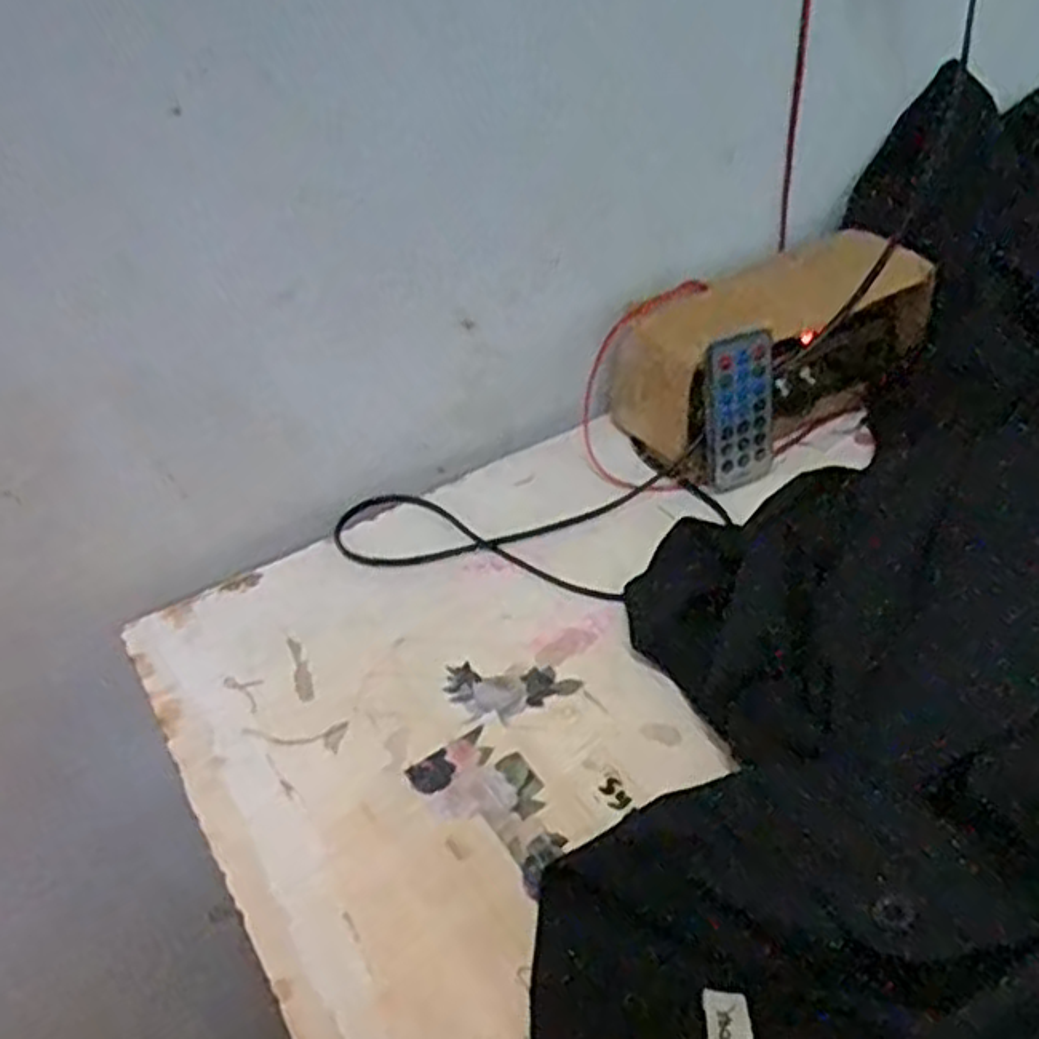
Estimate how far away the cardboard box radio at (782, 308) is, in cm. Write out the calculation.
Edge pixels: (608, 410), (934, 283)
True size ~ 20.3 cm
Size in pixels = sqrt((934 - 608)**2 + (410 - 283)**2) = 350 px
Focal length ~ 950 px
Depth = focal length * true size / size in pixels = 950 * 20.3 / 350 = 55.1 cm
